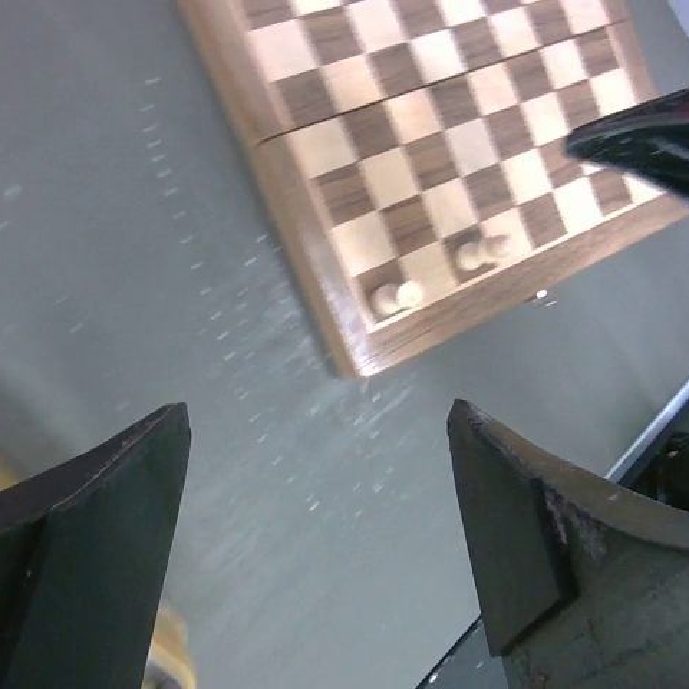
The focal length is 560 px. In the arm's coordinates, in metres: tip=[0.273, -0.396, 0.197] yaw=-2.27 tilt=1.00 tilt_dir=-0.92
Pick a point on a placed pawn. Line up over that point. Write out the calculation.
Placed pawn: pixel (389, 300)
Where the gripper would land: (221, 407)
Gap right in the picture: about 0.092 m
Gap up in the picture: about 0.060 m
Picture right, in the arm's axes = (cos(yaw), sin(yaw)) = (cos(-2.27), sin(-2.27)) = (-0.644, -0.765)
Picture up, in the arm's axes = (-sin(yaw), cos(yaw)) = (0.765, -0.644)
Move = gap right * picture right + gap up * picture up = 0.092 * (-0.644, -0.765) + 0.060 * (0.765, -0.644) = (-0.013, -0.109) m
New position = tip + move = (0.273, -0.396) + (-0.013, -0.109) = (0.260, -0.505) m
Length of the move = sqrt((-0.013)^2 + (-0.109)^2) = 0.110 m
Lined up already (within 0.02 m)? 0.110 >= 0.02, so no
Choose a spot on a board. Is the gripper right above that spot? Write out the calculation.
Board: pixel (402, 125)
Where the gripper would land: (221, 407)
Gap right in the picture: about 0.100 m
Gap up in the picture: about 0.165 m
Picture right, in the arm's axes = (cos(yaw), sin(yaw)) = (cos(-2.27), sin(-2.27)) = (-0.644, -0.765)
Picture up, in the arm's axes = (-sin(yaw), cos(yaw)) = (0.765, -0.644)
Move = gap right * picture right + gap up * picture up = 0.100 * (-0.644, -0.765) + 0.165 * (0.765, -0.644) = (0.062, -0.183) m
New position = tip + move = (0.273, -0.396) + (0.062, -0.183) = (0.335, -0.579) m
Length of the move = sqrt(0.062^2 + (-0.183)^2) = 0.193 m
Lined up (within 0.02 m)? 0.193 >= 0.02, so no
